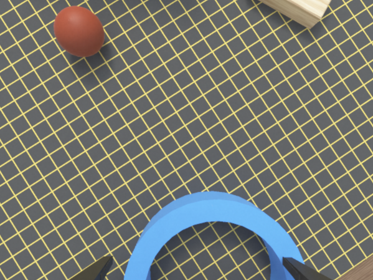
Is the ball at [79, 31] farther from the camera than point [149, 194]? No
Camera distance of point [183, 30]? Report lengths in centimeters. About 15.2 centimeters
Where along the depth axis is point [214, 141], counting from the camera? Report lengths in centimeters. About 15.0 centimeters
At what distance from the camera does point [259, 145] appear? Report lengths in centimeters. About 15.1 centimeters
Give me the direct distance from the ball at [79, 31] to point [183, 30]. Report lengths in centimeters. About 6.3 centimeters
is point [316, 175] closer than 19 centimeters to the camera Yes
